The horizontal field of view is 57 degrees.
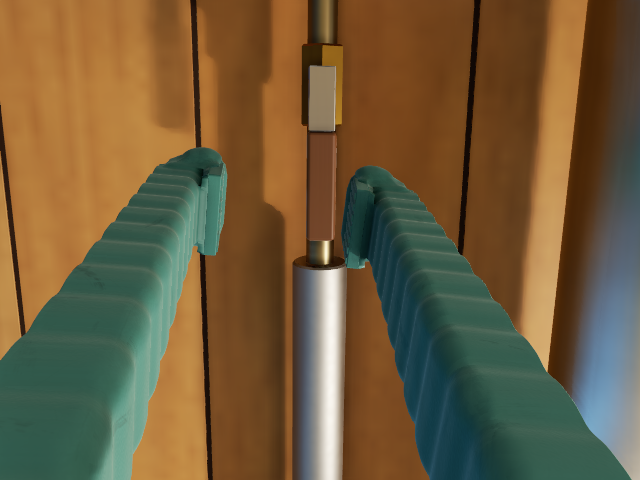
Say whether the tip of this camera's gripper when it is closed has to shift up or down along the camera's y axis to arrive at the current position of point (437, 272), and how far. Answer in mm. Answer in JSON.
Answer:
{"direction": "down", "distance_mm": 27}

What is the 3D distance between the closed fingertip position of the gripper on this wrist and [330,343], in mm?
180

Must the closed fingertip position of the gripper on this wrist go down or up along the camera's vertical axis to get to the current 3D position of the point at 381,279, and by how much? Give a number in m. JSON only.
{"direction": "down", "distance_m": 0.032}

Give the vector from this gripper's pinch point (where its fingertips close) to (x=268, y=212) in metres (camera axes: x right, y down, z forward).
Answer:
(-0.026, -0.006, 0.196)

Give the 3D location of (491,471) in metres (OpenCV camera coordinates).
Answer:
(0.026, 0.036, 0.092)

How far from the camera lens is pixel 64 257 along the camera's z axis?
0.507 meters

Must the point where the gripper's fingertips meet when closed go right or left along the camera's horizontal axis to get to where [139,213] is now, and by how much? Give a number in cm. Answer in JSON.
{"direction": "left", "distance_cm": 4.2}

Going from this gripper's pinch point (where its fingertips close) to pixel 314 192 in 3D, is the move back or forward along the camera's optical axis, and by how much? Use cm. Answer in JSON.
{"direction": "forward", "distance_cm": 10.1}

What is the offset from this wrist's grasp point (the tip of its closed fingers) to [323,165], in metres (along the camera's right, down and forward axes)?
(0.020, -0.033, 0.097)

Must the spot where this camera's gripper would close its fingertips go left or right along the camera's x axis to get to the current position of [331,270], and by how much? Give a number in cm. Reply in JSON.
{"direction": "right", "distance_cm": 2.6}

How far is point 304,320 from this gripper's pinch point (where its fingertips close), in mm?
167

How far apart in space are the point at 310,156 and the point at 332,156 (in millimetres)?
15

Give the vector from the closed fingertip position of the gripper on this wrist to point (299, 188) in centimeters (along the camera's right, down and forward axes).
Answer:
(0.1, -2.6, 19.2)

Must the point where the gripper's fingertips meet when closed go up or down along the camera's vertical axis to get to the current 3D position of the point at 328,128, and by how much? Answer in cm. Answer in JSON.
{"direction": "up", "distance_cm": 5.7}

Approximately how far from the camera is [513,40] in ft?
1.533

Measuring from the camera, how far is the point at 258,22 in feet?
1.521

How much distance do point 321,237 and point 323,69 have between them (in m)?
0.112

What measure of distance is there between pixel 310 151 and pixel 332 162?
1.6cm

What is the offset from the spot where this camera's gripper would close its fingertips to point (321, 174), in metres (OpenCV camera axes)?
(0.019, -0.027, 0.098)

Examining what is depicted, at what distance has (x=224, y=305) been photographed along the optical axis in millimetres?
517
